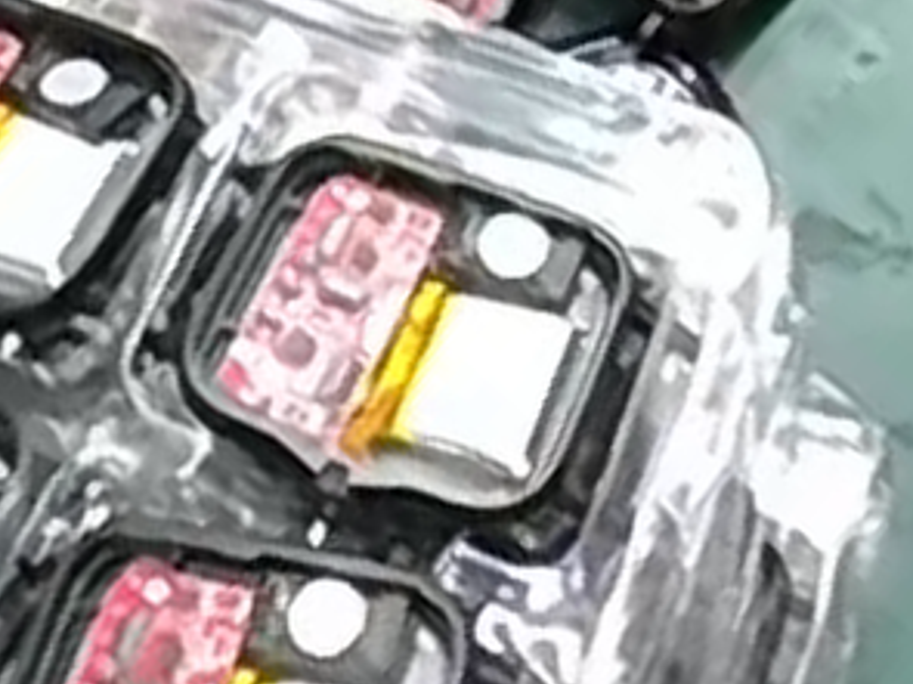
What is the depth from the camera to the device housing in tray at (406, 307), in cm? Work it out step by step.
Edges: (198, 289), (581, 420)
True size across the view ~ 4.4 cm
Apparent size = sqrt((581 - 198)**2 + (420 - 289)**2) = 405 px
Focal length ~ 2210 px
Depth = focal length * true size / apparent size = 2210 * 4.4 / 405 = 24.0 cm
